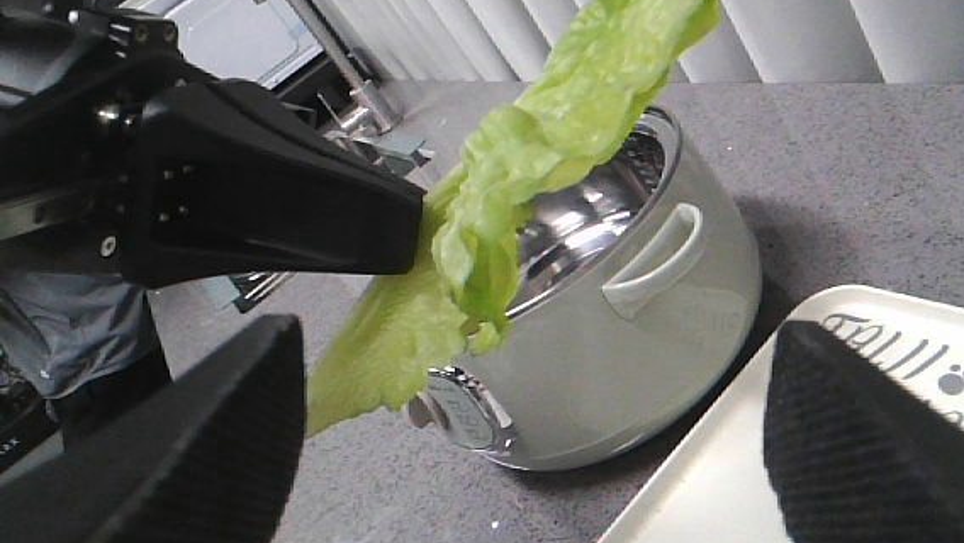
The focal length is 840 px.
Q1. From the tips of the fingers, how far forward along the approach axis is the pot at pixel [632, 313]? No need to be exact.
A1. 12 in

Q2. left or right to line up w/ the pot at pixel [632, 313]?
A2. right

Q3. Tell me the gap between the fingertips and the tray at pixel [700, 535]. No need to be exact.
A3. 14 in

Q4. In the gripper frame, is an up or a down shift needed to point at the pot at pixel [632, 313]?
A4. down

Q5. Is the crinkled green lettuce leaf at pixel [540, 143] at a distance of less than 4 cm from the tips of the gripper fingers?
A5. no

